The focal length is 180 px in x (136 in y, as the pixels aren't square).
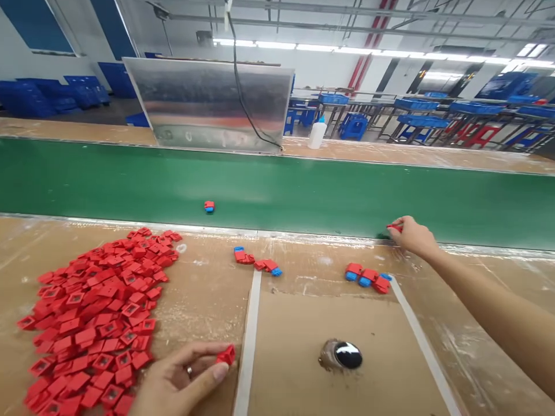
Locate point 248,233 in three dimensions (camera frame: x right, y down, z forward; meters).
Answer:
(-0.073, 0.086, 0.451)

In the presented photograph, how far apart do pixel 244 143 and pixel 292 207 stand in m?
0.47

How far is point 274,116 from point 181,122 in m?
0.40

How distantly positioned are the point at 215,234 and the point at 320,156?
0.75 meters

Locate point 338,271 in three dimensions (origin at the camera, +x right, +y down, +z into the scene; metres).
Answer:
(0.126, 0.176, 0.393)

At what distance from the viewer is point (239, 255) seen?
1.234 ft

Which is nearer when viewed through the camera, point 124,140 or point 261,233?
point 261,233

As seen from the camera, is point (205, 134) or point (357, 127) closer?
point (205, 134)

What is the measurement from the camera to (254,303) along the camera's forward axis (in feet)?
1.02

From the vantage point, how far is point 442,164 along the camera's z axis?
41.86 inches

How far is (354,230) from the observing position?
1.00 metres

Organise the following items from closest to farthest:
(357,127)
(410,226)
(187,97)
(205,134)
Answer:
(410,226)
(187,97)
(205,134)
(357,127)

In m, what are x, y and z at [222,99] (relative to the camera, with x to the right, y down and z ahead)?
(-0.213, -0.553, 0.709)

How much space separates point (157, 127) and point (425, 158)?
4.543 feet

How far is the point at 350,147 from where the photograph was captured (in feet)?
3.73

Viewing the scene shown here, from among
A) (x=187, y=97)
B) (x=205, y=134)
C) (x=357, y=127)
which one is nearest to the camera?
(x=187, y=97)

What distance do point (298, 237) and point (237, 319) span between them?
0.826ft

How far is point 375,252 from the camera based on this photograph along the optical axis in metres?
0.45

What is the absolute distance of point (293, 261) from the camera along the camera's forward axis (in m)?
0.40

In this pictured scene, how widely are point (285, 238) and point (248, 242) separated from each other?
0.302 ft

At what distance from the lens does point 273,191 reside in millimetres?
950

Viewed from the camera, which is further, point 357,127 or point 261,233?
point 357,127

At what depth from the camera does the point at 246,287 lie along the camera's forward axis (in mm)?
334
